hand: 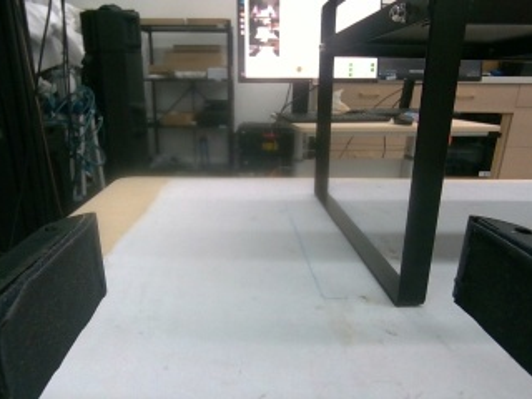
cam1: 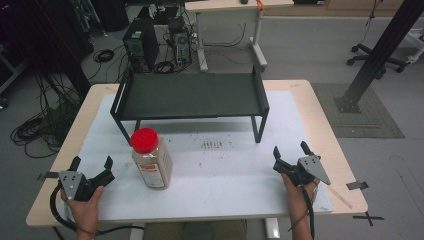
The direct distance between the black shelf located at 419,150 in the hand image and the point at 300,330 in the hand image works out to 10.1 centimetres.
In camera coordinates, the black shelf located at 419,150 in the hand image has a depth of 16.8 centimetres.
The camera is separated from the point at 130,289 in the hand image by 20.3 centimetres.
